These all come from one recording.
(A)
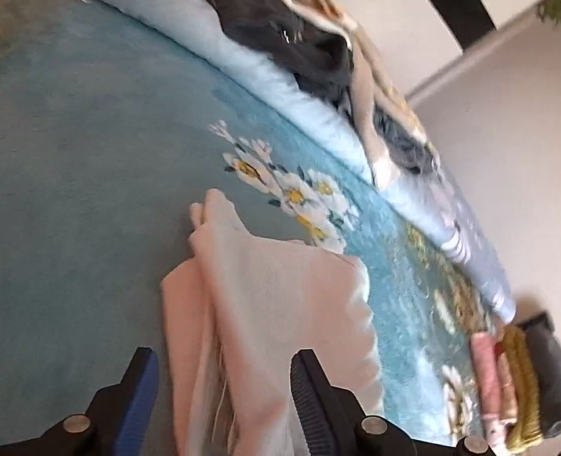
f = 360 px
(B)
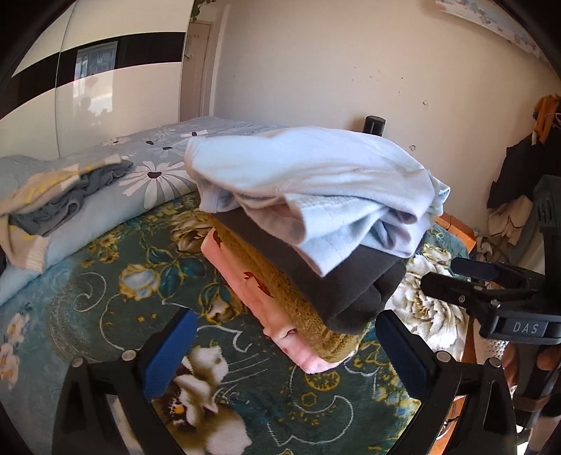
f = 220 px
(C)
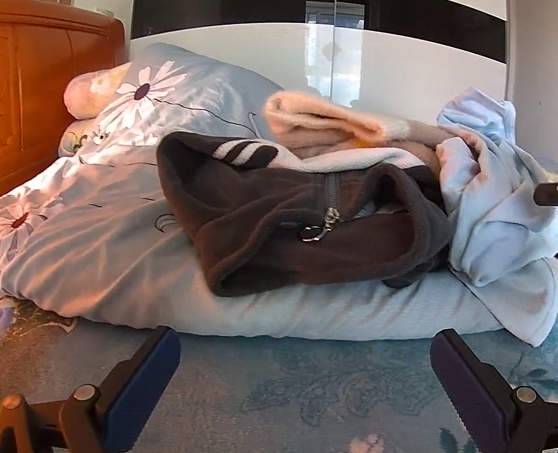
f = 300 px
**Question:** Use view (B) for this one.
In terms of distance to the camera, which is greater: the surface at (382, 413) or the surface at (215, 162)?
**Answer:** surface at (382, 413)

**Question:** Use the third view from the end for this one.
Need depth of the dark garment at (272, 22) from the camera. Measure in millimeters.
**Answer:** 387

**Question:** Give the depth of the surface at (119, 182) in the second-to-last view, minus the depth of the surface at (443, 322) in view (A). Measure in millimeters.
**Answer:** -148

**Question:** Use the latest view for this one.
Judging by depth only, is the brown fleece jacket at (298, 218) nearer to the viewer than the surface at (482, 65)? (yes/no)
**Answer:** Yes.

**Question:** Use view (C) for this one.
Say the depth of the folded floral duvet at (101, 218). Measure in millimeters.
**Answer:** 280

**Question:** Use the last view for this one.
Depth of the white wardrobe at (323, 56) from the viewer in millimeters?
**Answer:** 1298

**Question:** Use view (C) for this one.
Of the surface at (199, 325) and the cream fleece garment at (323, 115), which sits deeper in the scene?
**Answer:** cream fleece garment at (323, 115)

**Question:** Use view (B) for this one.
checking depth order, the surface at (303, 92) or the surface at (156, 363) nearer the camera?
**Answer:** surface at (156, 363)

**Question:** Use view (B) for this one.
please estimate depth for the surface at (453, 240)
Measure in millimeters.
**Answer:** 506

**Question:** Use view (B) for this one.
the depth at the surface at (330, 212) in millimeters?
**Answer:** 75

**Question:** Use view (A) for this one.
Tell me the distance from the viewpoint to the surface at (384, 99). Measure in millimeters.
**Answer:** 613

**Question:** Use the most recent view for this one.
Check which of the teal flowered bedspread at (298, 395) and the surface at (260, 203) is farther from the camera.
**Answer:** surface at (260, 203)

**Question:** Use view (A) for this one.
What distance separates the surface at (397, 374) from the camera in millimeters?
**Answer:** 341

